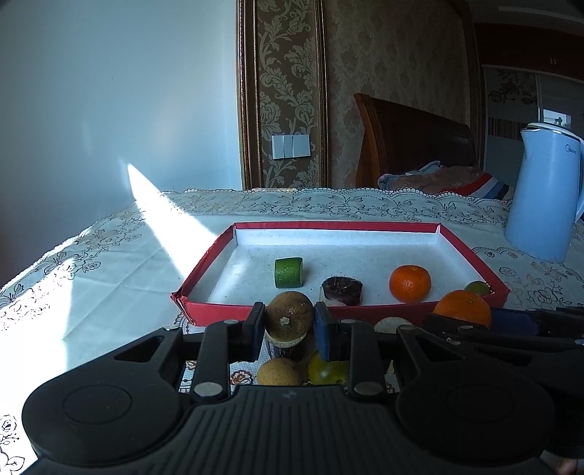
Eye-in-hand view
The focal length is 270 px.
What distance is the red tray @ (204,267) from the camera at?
29 cm
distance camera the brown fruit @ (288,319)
14 cm
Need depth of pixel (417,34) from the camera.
135 cm
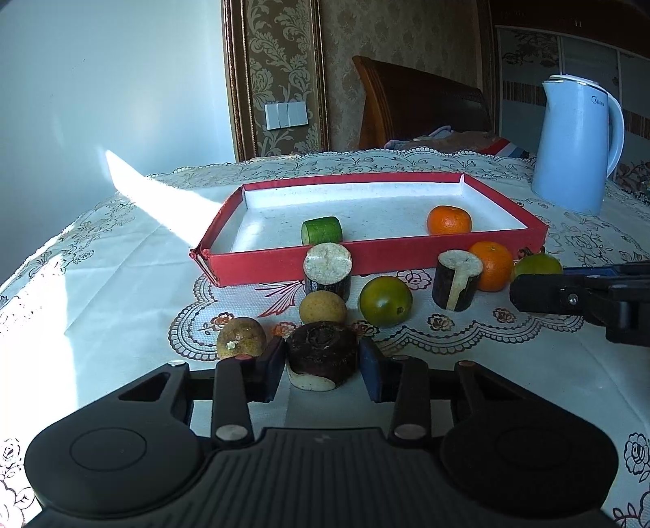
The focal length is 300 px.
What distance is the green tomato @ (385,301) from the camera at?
18 cm
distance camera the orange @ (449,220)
26 cm
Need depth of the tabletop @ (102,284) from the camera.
25 cm
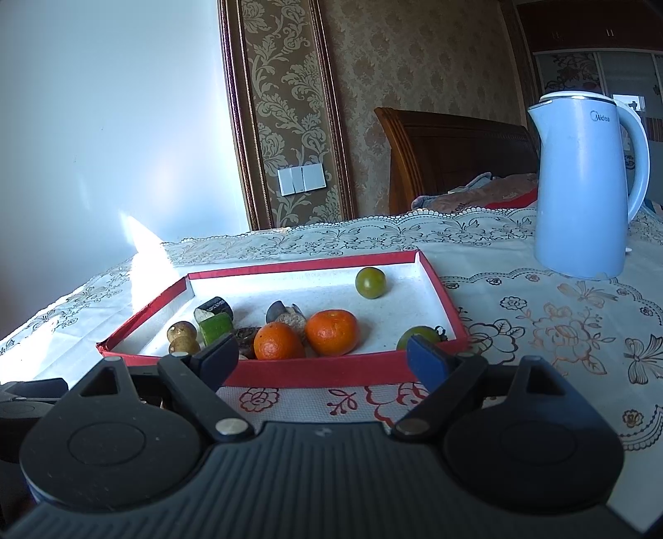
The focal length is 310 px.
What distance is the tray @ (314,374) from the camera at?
20 cm
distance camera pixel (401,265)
36 cm
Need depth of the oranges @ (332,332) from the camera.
23 cm
